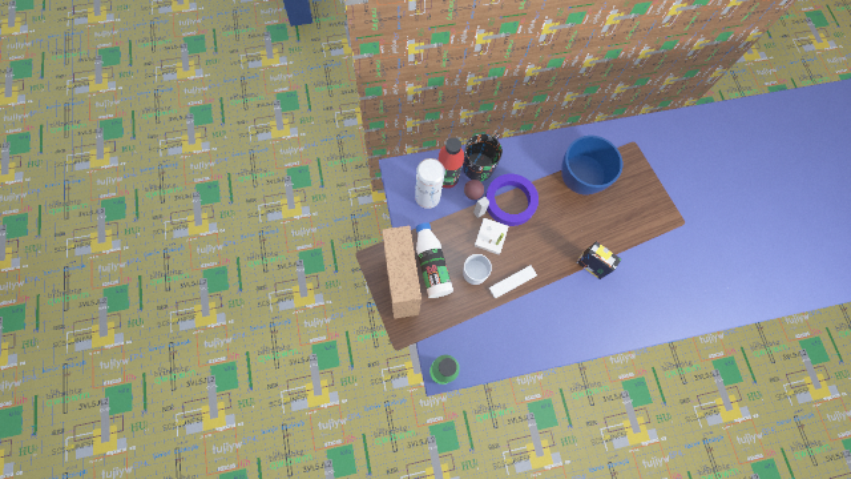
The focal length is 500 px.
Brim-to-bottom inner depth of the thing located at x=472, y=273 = 3.6 cm
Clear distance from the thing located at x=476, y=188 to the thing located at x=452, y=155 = 1.9 cm
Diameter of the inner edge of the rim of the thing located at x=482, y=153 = 7.4 cm
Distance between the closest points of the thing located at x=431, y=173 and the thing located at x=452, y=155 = 1.3 cm
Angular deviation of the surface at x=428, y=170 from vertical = 89°
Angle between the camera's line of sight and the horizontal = 72°
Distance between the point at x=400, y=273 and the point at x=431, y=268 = 13.6 cm
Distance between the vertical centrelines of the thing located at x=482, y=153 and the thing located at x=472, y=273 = 23.7 cm
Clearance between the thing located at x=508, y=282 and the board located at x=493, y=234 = 5.1 cm
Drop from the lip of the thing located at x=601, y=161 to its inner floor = 6.1 cm
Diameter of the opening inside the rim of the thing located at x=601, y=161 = 11.0 cm
